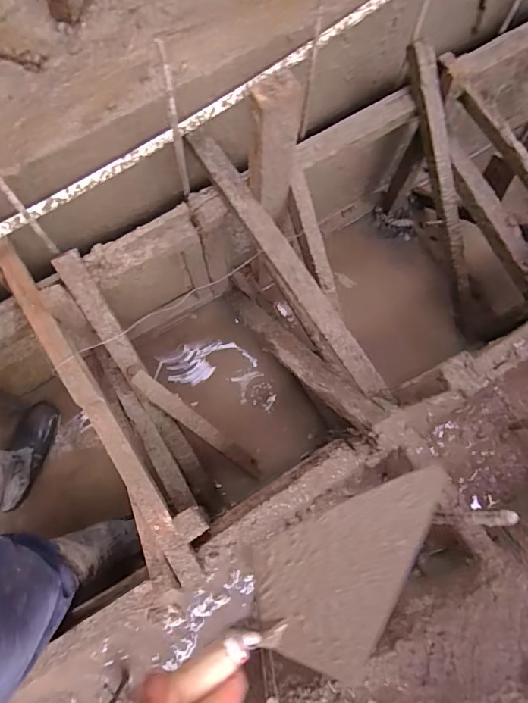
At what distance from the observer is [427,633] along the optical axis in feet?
2.31

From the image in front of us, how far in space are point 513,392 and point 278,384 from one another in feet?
1.90

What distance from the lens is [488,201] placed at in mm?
1086

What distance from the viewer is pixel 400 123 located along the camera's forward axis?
1.05 meters

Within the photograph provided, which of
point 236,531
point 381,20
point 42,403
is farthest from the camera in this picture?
point 42,403

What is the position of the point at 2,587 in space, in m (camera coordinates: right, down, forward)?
(-0.355, 0.321, 0.592)

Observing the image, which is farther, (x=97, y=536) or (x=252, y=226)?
(x=97, y=536)

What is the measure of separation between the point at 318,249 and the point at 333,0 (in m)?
0.48

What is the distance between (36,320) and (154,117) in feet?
1.43

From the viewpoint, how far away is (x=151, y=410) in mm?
1022

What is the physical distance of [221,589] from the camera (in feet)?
2.77

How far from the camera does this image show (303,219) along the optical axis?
0.95 metres

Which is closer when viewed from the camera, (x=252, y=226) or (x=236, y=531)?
(x=236, y=531)

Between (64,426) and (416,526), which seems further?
(64,426)

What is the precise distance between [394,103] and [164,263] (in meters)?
0.62

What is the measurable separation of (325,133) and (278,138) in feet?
0.92

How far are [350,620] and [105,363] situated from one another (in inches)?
31.58

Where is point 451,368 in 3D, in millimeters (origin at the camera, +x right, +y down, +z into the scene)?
(255, 25, 631)

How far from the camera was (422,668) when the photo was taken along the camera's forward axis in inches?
27.07

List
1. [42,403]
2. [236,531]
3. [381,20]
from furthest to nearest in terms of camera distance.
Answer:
[42,403]
[381,20]
[236,531]

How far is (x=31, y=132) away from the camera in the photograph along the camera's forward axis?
0.82m

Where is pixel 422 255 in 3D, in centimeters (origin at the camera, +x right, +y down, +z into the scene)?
(44.9, -27.0, 132.5)

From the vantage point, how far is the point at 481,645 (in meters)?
0.70
